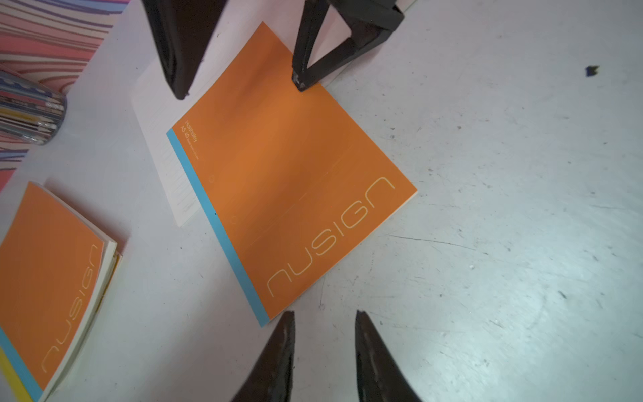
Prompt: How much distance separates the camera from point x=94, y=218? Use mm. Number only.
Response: 270

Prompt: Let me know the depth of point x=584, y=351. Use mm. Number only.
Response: 116

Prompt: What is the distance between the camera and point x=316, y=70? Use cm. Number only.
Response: 18

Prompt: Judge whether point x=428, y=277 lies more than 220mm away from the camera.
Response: No

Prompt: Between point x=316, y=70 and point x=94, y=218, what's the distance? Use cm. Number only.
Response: 31

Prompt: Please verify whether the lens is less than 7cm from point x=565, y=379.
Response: No

